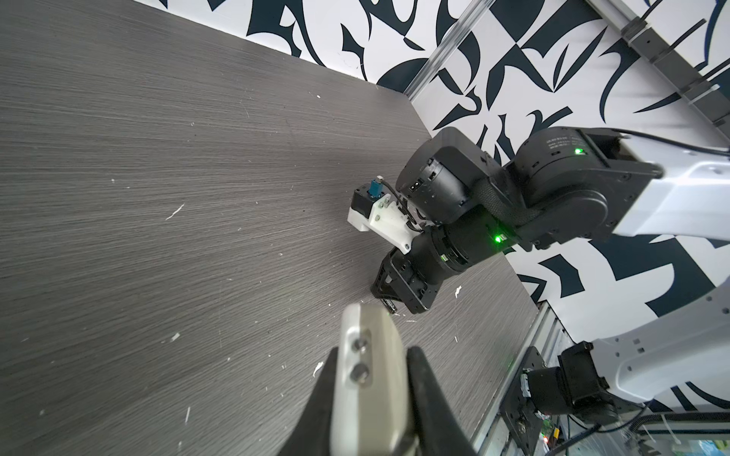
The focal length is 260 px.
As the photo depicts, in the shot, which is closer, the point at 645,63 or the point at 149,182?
the point at 149,182

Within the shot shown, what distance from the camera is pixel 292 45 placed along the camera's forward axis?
1.846ft

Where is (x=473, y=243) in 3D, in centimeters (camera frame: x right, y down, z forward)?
(9.3, 2.3, 24.0)

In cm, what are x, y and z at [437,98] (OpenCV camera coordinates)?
(20.6, -36.2, 83.1)

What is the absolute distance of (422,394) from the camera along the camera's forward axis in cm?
6.8

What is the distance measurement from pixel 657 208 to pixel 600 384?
30.7 cm

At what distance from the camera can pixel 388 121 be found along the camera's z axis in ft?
2.178

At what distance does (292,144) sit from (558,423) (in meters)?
0.652

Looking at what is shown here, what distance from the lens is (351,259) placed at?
0.373 meters

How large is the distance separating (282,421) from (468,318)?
1.137 feet

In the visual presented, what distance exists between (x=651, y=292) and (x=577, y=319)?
15.8 cm

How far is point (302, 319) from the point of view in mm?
289

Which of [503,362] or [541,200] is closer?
[541,200]

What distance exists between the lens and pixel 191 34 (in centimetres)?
40.0

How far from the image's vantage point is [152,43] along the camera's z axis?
34.8 centimetres

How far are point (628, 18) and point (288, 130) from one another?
702 mm

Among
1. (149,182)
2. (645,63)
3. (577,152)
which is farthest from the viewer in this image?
(645,63)

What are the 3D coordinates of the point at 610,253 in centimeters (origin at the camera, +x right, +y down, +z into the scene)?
(55.0, 7.8, 59.5)

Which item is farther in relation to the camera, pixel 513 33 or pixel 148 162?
pixel 513 33

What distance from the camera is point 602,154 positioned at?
18.1cm

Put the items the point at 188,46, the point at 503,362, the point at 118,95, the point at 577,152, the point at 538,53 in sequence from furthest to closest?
the point at 538,53 > the point at 503,362 > the point at 188,46 > the point at 118,95 > the point at 577,152

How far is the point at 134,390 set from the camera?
191 millimetres

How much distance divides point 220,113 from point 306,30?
31.9 centimetres
